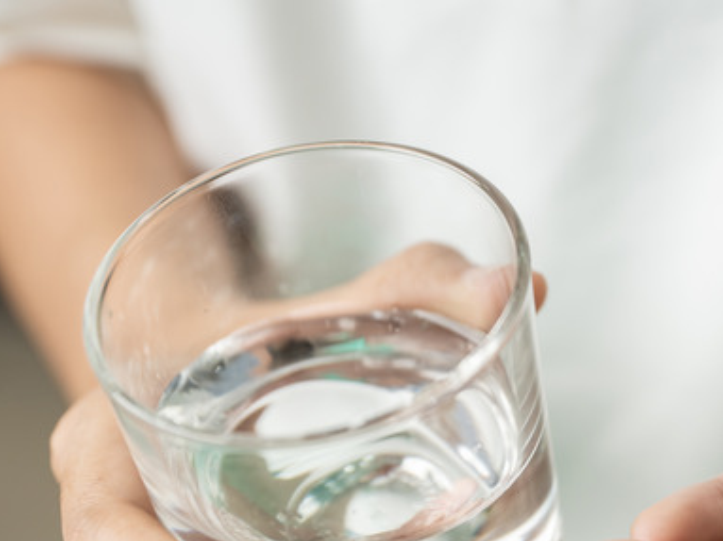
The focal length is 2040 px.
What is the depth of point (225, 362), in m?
0.391
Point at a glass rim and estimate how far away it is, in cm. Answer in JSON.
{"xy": [369, 426], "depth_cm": 32.1}
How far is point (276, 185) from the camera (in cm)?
38.8
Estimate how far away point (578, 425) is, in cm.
47.6
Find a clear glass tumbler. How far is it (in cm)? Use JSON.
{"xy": [342, 391], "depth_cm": 39.3}
